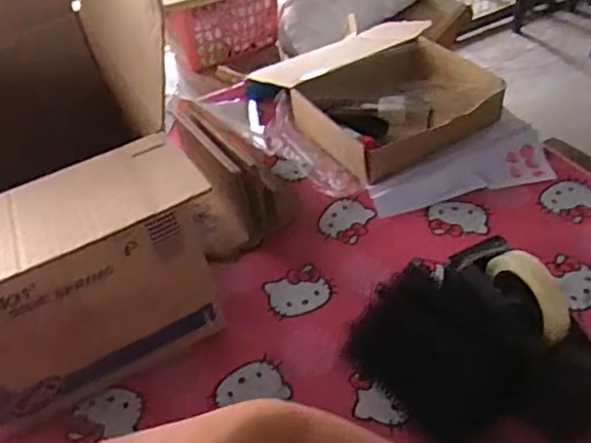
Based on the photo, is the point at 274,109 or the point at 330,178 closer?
the point at 330,178

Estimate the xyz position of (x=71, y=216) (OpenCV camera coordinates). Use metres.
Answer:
(-0.158, -0.003, 0.425)

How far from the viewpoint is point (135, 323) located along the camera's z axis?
646 millimetres

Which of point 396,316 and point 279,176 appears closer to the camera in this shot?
point 396,316

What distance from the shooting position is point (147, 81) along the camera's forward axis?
0.523 meters

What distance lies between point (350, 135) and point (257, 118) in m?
0.195

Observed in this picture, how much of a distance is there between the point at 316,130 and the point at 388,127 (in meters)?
0.112

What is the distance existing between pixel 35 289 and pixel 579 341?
0.517 m

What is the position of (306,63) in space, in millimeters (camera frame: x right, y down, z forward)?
(19, -280, 1063)

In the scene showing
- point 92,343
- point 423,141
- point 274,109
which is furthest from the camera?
point 274,109

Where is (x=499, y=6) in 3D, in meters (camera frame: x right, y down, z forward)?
(0.827, -0.873, 2.447)

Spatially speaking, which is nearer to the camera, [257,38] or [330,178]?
[330,178]

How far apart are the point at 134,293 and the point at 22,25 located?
0.360 m

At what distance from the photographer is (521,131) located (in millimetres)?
899

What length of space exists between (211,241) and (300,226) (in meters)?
0.124

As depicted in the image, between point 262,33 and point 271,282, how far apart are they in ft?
4.122

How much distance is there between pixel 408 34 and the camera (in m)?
1.050

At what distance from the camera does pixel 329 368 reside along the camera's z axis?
67.6 cm

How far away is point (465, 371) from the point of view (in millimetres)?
621

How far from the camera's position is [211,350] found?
707 millimetres

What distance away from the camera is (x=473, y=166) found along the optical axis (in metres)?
0.869

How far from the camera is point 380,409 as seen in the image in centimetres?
63.3

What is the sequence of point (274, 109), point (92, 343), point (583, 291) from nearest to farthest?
point (92, 343) < point (583, 291) < point (274, 109)
